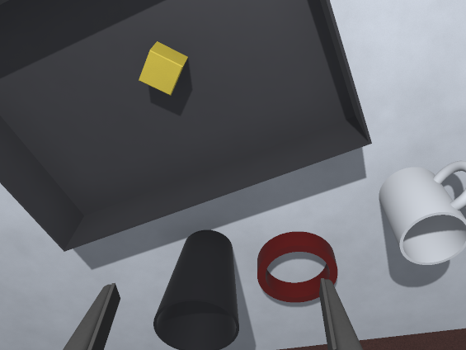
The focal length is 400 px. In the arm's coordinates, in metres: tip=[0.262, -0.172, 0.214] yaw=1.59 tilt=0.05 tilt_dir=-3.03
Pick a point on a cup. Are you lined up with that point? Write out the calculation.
Cup: at (204, 283)
Spot straight below the gripper: (244, 47)
Offset right in the picture ≈ -0.044 m
Offset up in the picture ≈ -0.197 m
Picture right, in the arm's axes = (cos(yaw), sin(yaw)) = (cos(1.59), sin(1.59)) = (-0.019, 1.000)
Picture up, in the arm's axes = (-sin(yaw), cos(yaw)) = (-1.000, -0.019)
Move = offset right × picture right + offset up × picture up = -0.044 × (-0.019, 1.000) + (-0.197) × (-1.000, -0.019) = (0.198, -0.040) m
Target = tip + move = (0.262, -0.172) + (0.198, -0.040) = (0.460, -0.212) m
Distance to move = √(0.198² + (-0.040)²) = 0.202 m
Lined up (within 0.02 m)? 0.202 ≥ 0.02, so no
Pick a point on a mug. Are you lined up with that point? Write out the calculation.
Mug: at (423, 201)
Spot straight below the gripper: (244, 47)
Offset right in the picture ≈ 0.163 m
Offset up in the picture ≈ -0.128 m
Picture right, in the arm's axes = (cos(yaw), sin(yaw)) = (cos(1.59), sin(1.59)) = (-0.019, 1.000)
Picture up, in the arm's axes = (-sin(yaw), cos(yaw)) = (-1.000, -0.019)
Move = offset right × picture right + offset up × picture up = 0.163 × (-0.019, 1.000) + (-0.128) × (-1.000, -0.019) = (0.125, 0.165) m
Target = tip + move = (0.262, -0.172) + (0.125, 0.165) = (0.387, -0.007) m
Distance to move = √(0.125² + 0.165²) = 0.207 m
Lined up (within 0.02 m)? 0.207 ≥ 0.02, so no
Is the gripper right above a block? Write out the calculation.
Block: at (162, 68)
Spot straight below the gripper: (244, 47)
Offset right in the picture ≈ -0.067 m
Offset up in the picture ≈ -0.008 m
Picture right, in the arm's axes = (cos(yaw), sin(yaw)) = (cos(1.59), sin(1.59)) = (-0.019, 1.000)
Picture up, in the arm's axes = (-sin(yaw), cos(yaw)) = (-1.000, -0.019)
Move = offset right × picture right + offset up × picture up = -0.067 × (-0.019, 1.000) + (-0.008) × (-1.000, -0.019) = (0.009, -0.067) m
Target = tip + move = (0.262, -0.172) + (0.009, -0.067) = (0.271, -0.239) m
Distance to move = √(0.009² + (-0.067)²) = 0.068 m
Lined up (within 0.02 m)? 0.068 ≥ 0.02, so no
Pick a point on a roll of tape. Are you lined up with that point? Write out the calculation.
Roll of tape: at (291, 245)
Spot straight below the gripper: (244, 47)
Offset right in the picture ≈ 0.044 m
Offset up in the picture ≈ -0.212 m
Picture right, in the arm's axes = (cos(yaw), sin(yaw)) = (cos(1.59), sin(1.59)) = (-0.019, 1.000)
Picture up, in the arm's axes = (-sin(yaw), cos(yaw)) = (-1.000, -0.019)
Move = offset right × picture right + offset up × picture up = 0.044 × (-0.019, 1.000) + (-0.212) × (-1.000, -0.019) = (0.211, 0.048) m
Target = tip + move = (0.262, -0.172) + (0.211, 0.048) = (0.473, -0.124) m
Distance to move = √(0.211² + 0.048²) = 0.216 m
Lined up (within 0.02 m)? 0.216 ≥ 0.02, so no
